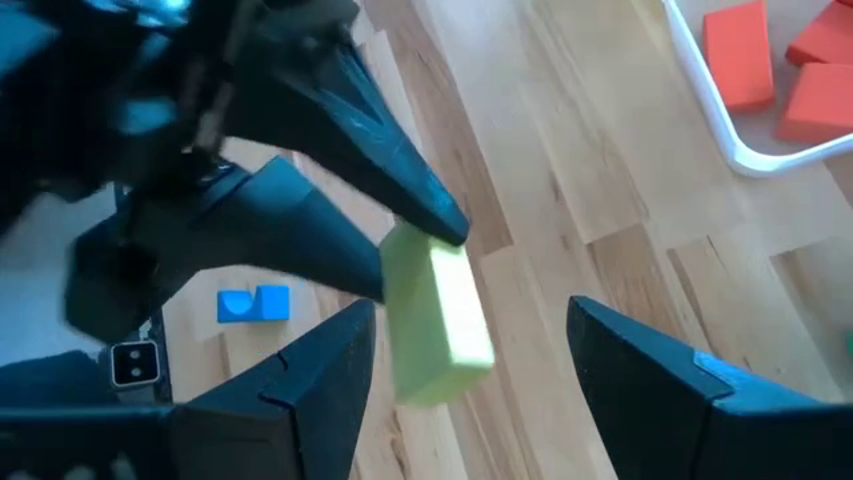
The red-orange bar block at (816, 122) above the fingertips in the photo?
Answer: yes
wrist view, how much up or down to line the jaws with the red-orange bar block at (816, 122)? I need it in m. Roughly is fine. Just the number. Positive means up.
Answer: +0.04
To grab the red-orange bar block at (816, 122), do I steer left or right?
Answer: right
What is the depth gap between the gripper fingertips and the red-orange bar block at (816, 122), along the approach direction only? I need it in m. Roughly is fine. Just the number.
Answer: 0.13
